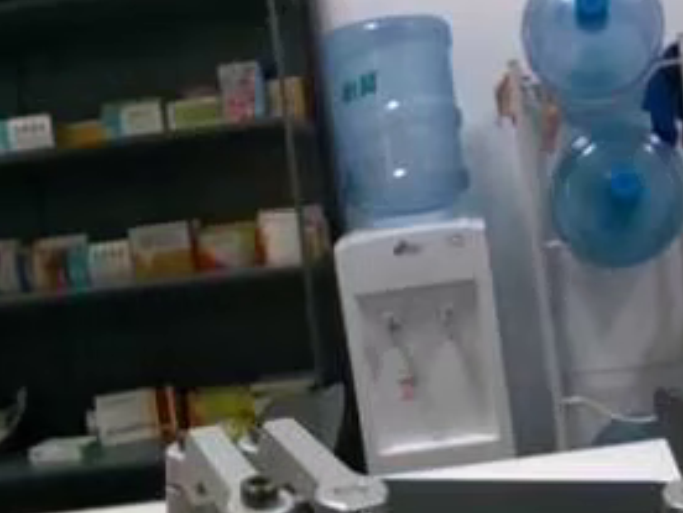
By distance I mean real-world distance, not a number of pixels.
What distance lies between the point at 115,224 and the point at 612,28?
4.248ft

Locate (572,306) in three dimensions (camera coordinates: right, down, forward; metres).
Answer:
(0.560, 0.119, 1.907)

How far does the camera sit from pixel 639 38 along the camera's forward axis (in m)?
1.401

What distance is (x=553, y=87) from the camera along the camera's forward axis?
149.8cm

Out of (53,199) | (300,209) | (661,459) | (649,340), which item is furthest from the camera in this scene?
(53,199)

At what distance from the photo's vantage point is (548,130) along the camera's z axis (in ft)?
5.260

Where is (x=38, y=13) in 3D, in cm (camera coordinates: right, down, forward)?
(-64.2, -52.4, 182.4)

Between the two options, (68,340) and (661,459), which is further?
(68,340)

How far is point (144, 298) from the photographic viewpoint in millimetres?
2078

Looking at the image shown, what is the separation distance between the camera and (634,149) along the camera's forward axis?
59.71 inches

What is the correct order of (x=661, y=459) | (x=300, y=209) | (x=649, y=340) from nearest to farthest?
(x=661, y=459) < (x=300, y=209) < (x=649, y=340)

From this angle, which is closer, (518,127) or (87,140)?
(518,127)

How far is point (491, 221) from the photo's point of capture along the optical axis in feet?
6.312

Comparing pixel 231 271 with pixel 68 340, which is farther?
pixel 68 340

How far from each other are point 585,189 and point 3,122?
4.324ft

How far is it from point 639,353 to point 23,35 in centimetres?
163.0

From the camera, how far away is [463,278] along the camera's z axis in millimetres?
1560

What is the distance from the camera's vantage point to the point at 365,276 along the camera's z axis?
1585mm

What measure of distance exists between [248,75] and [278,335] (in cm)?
62.5

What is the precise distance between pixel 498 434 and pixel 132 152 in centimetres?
109.6

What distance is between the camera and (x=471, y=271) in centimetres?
155.5

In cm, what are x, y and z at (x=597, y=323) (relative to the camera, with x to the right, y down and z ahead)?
(62.0, 16.1, 190.0)

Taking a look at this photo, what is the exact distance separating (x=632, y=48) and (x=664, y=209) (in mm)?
301
